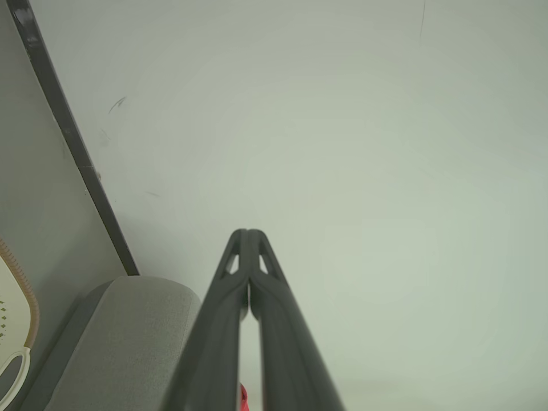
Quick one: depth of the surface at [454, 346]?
722mm, roughly.
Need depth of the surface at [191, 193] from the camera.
Its depth is about 533mm.
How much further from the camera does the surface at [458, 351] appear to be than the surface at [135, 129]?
About 250mm.
